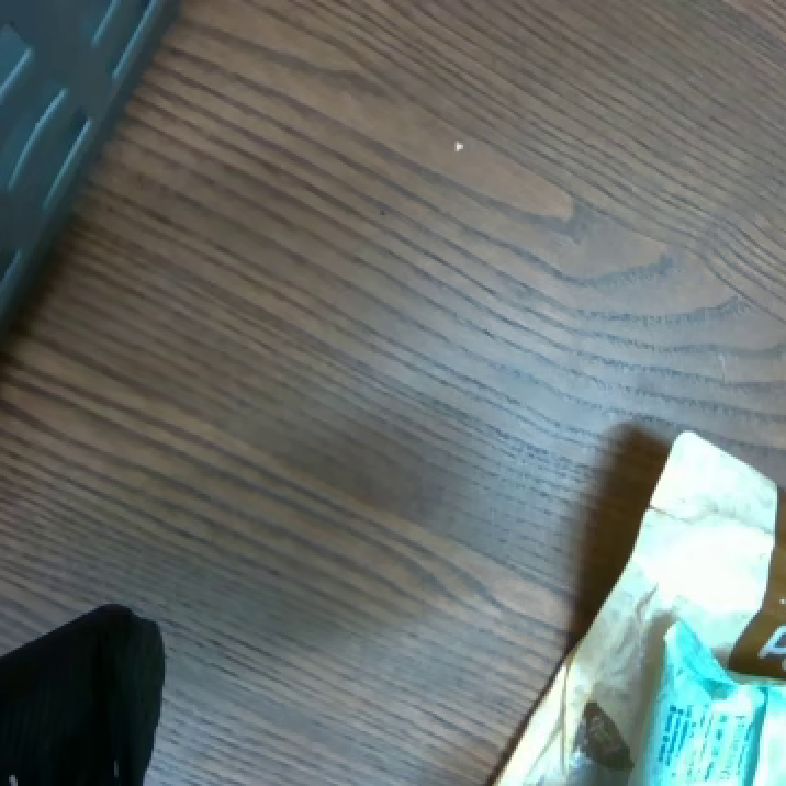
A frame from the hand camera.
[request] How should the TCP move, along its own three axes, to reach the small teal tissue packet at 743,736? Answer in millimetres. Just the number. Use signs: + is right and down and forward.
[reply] [+70, +100, +65]
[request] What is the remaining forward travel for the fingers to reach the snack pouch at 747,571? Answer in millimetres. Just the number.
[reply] 102
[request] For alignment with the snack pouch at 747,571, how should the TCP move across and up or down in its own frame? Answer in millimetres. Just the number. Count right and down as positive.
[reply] [+78, +72]
